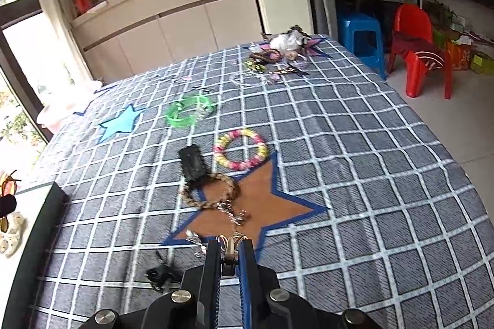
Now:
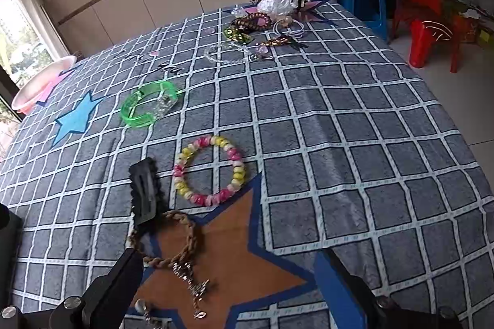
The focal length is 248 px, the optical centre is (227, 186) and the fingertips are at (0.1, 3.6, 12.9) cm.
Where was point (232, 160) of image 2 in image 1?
[257, 143]
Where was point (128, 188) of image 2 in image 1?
[177, 164]
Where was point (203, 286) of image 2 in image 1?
[241, 215]
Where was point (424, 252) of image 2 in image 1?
[397, 193]
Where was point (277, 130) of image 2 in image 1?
[288, 126]
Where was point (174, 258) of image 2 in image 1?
[218, 200]
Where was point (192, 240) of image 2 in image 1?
[232, 188]
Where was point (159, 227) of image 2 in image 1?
[204, 185]
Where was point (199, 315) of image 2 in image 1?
[237, 236]
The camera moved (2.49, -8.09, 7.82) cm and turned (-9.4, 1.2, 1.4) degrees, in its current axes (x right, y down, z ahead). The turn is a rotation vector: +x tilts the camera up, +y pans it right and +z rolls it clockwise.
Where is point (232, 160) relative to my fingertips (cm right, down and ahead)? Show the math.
Match in image 1: (257, 143)
Lens distortion: small
With the camera's turn undone = (257, 143) rotated by (9.4, -1.2, -1.4) degrees = (251, 99)
Disparity in y = 99 − 160 = -61 px
Pixels from centre = 99 − 186 = -87 px
Depth = (focal length × move down − pixels from centre × move ahead) ÷ disparity = (248 × (-8.09) − (-87) × 7.82) ÷ (-61) = (-2006.32 − (-680.34)) ÷ (-61) = -1325.98 ÷ (-61) = 21.7 cm
Right of the camera = (x − centre x) × depth ÷ focal length = (232 − 227) × 21.7 ÷ 248 = 0.4 cm
Down from the camera = (y − centre y) × depth ÷ focal length = (160 − 186) × 21.7 ÷ 248 = -2.3 cm
Offset = (right, down, depth) − fingertips = (0.4, -2.3, 21.7) − (0.1, 3.6, 12.9) = (0.3, -5.9, 8.8) cm
Would the fingertips close on that exact spot? no
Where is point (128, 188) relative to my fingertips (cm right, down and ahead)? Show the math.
Match in image 1: (177, 164)
Lens distortion: small
With the camera's turn undone = (177, 164) rotated by (9.4, -1.2, -1.4) degrees = (169, 123)
Disparity in y = 123 − 188 = -65 px
Pixels from centre = 123 − 186 = -63 px
Depth = (focal length × move down − pixels from centre × move ahead) ÷ disparity = (248 × (-8.09) − (-63) × 7.82) ÷ (-65) = (-2006.32 − (-492.66)) ÷ (-65) = -1513.66 ÷ (-65) = 23.3 cm
Right of the camera ≈ -9.9 cm
Down from the camera ≈ 0.2 cm
Offset = (right, down, depth) − fingertips = (-9.9, 0.2, 23.3) − (0.1, 3.6, 12.9) = (-10.0, -3.4, 10.4) cm
Would the fingertips close on that exact spot? no
